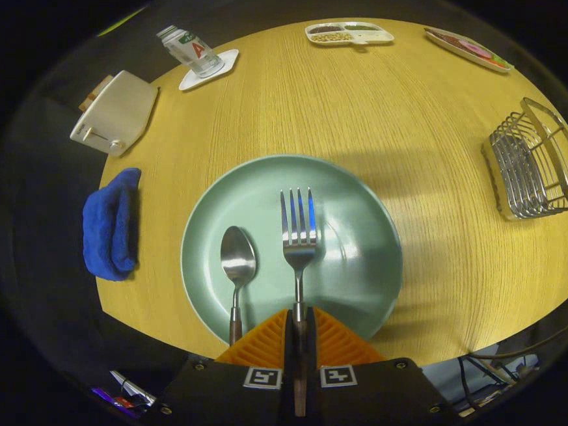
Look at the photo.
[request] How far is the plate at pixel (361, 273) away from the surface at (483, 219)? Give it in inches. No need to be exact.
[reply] 5
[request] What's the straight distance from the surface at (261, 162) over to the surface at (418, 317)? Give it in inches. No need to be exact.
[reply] 9
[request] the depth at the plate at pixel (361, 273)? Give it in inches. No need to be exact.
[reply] 6
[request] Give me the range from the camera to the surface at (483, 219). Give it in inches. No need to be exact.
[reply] 5
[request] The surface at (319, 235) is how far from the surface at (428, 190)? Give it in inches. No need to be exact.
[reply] 4
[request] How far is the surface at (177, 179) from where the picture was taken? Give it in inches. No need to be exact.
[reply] 11
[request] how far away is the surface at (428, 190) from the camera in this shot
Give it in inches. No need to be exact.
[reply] 6
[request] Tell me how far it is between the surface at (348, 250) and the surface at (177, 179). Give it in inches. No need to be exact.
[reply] 10
